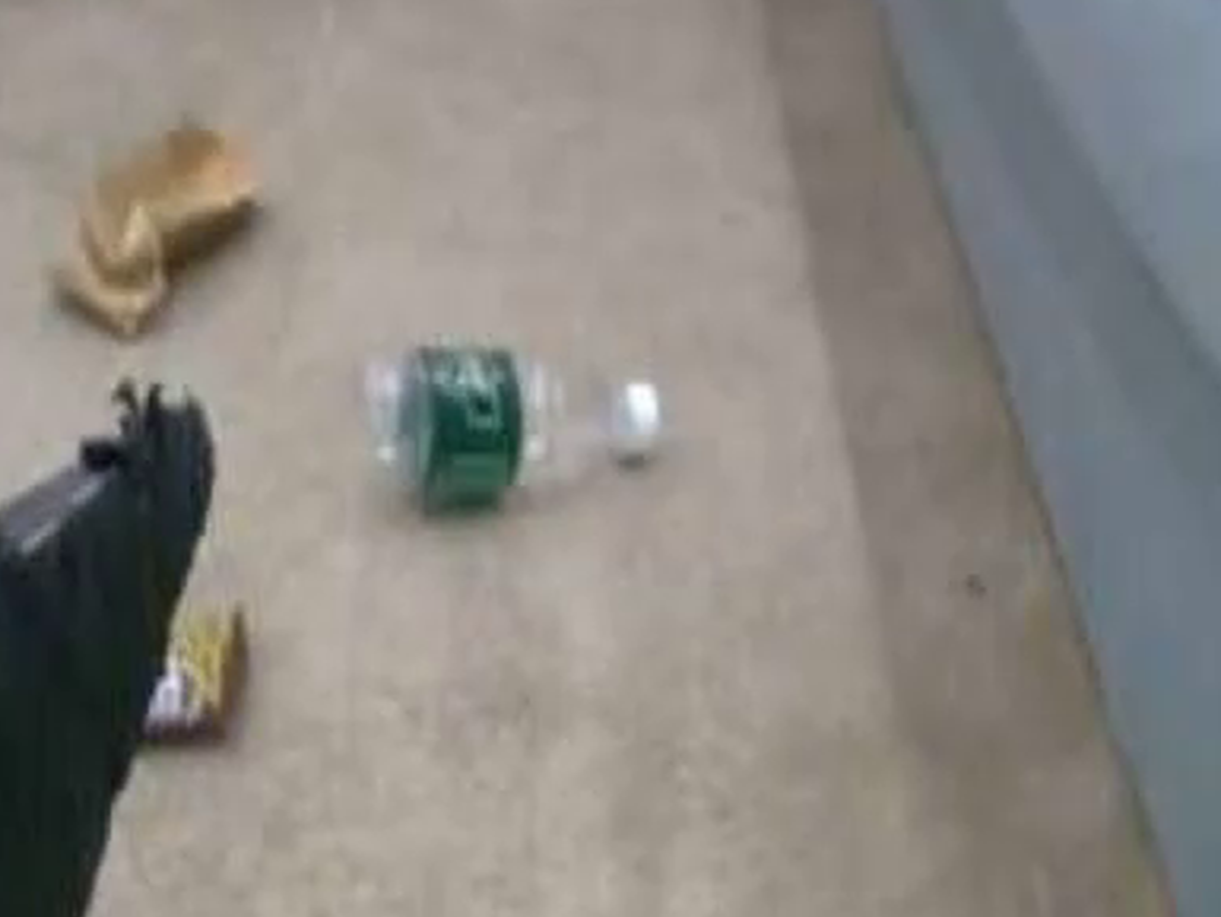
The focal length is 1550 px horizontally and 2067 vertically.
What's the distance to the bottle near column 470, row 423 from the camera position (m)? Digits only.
0.841
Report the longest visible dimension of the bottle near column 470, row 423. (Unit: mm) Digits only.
170
